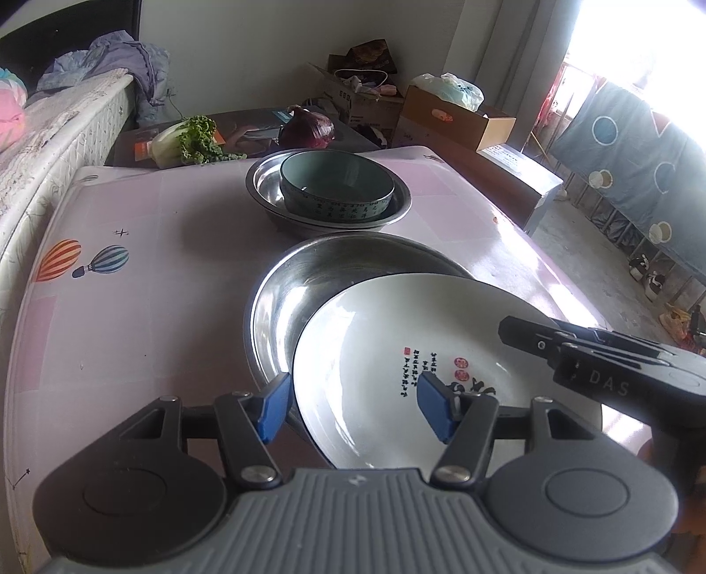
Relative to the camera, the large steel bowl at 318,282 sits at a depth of 0.254 meters.
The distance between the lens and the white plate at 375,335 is 0.191 meters.
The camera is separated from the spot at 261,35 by 1.211 meters.
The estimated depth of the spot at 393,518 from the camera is 0.048 meters.
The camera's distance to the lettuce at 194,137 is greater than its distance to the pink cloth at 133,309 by 0.212 meters.
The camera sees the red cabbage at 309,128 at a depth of 0.504 meters.
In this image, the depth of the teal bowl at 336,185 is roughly 0.350 meters.
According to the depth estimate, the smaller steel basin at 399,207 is 0.315 meters from the camera.
